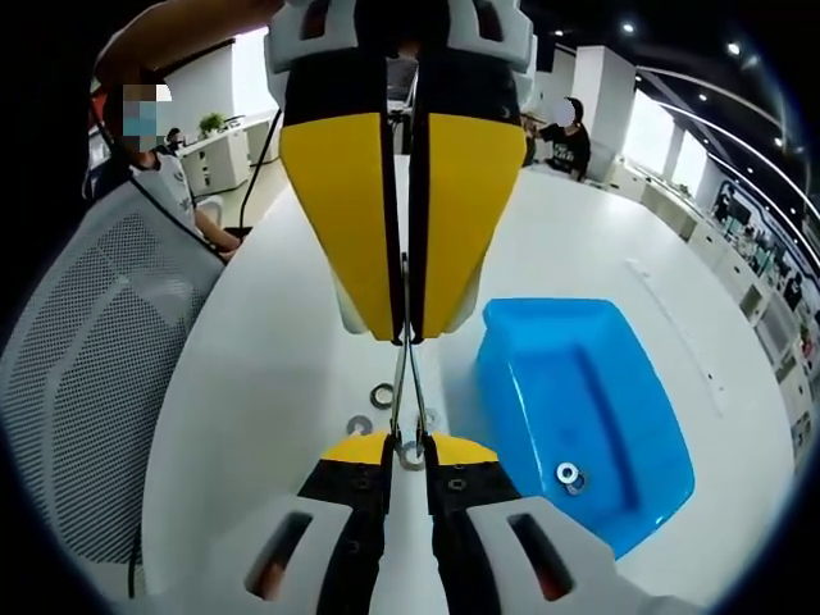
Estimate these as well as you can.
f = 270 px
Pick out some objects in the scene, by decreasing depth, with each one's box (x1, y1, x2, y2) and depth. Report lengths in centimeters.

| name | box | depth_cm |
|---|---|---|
| white cabinet | [243, 119, 281, 165] | 270.0 |
| white cabinet | [178, 128, 250, 196] | 223.0 |
| metal washer | [425, 407, 439, 430] | 16.5 |
| blue plastic bin | [477, 299, 694, 557] | 16.3 |
| metal washer | [346, 415, 373, 436] | 15.8 |
| metal washer | [556, 463, 579, 486] | 13.2 |

